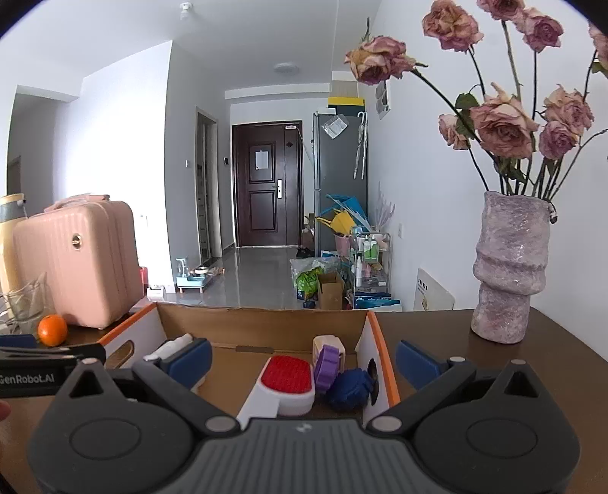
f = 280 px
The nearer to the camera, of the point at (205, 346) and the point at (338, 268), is the point at (205, 346).
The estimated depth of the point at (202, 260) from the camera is twelve feet.
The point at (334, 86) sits ten feet from the camera.
